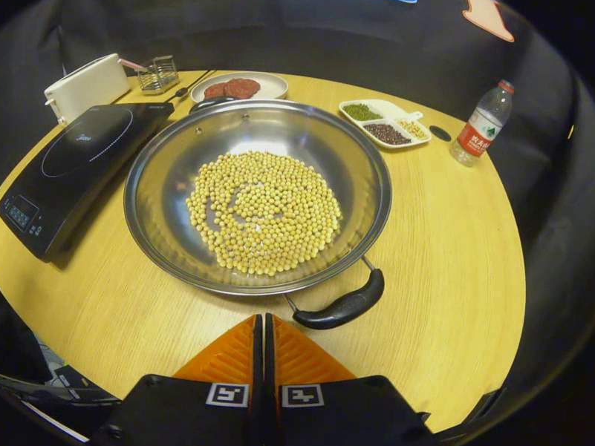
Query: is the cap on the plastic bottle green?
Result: No, the bottle's cap is red.
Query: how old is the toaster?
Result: Can't tell from a photo.
Query: What distance separates the wide steel pot near (159, 169) from the point at (140, 356)? No need to be exact.
Result: 24 centimetres
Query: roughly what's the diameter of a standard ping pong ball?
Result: A standard ping pong ball is 40 mm across.
Query: Which is the closer of the two, the wide steel pot near (159, 169) or the white toaster near (87, 86)?
Result: the wide steel pot
Query: The point at (322, 238) — depth? No need to be exact.
Result: 25 centimetres
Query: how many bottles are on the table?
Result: There is one bottle on the table.
